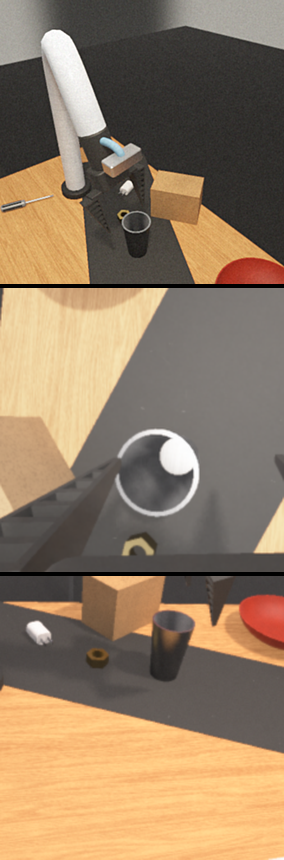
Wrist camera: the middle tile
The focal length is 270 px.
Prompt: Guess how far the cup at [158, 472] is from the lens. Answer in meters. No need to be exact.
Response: 0.29m.

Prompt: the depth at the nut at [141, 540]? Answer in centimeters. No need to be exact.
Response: 31cm.

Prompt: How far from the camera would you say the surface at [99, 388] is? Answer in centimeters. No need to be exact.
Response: 33cm.

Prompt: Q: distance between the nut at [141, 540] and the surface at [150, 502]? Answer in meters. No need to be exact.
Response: 0.09m.

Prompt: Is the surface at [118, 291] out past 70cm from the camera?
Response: No.

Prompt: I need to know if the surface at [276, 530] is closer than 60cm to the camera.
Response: Yes.

